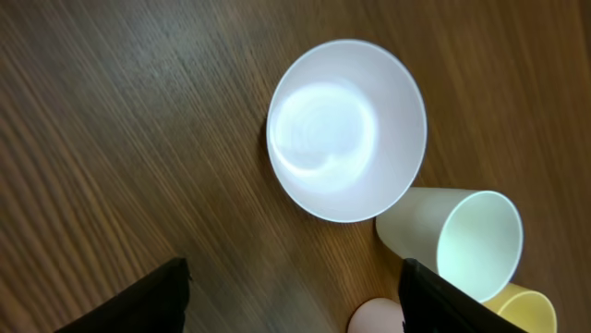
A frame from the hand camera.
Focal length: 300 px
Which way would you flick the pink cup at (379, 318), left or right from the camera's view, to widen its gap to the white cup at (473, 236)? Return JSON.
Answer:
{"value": "left"}
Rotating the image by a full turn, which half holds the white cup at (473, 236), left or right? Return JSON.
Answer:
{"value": "right"}
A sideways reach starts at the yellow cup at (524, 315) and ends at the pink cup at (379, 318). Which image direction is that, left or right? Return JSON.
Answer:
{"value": "left"}
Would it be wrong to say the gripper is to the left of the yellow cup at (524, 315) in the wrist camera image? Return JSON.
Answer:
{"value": "no"}
